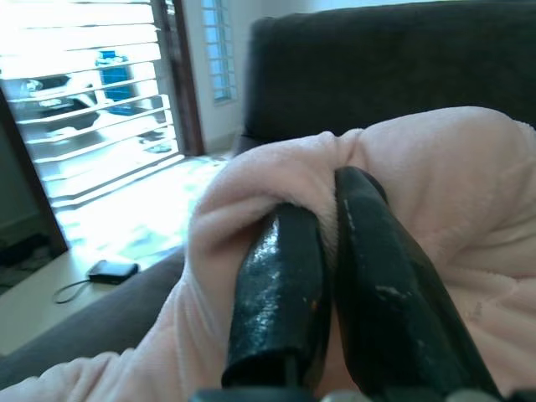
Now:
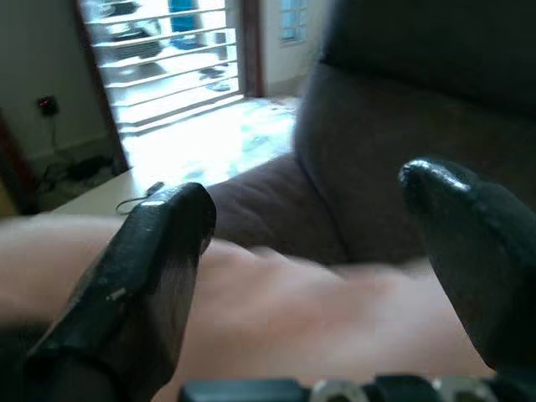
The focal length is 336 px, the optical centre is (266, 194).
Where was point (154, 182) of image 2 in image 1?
[96, 259]
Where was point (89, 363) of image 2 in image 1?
on the gripper
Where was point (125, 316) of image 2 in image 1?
on the gripper
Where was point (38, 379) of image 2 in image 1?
on the gripper
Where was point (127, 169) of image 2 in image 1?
[67, 249]
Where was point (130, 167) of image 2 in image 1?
[69, 247]
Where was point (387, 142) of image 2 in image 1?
hidden
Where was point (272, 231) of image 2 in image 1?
hidden
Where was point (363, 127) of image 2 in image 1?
hidden
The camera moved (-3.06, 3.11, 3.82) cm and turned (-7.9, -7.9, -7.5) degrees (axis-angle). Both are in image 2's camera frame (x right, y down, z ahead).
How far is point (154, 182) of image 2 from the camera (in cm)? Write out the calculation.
Same point in image 1: (96, 259)
Lens distortion: small
Without the rotation = (96, 259) rotated by (7.9, 7.9, 7.5) degrees = (149, 191)
Disparity in y = 191 - 182 = 9 px, too small to triangulate
Depth by eye ≈ 102.0 cm
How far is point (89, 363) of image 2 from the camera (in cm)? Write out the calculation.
Same point in image 1: it moves with the camera, so can't triangulate
Depth by eye ≈ 5.4 cm
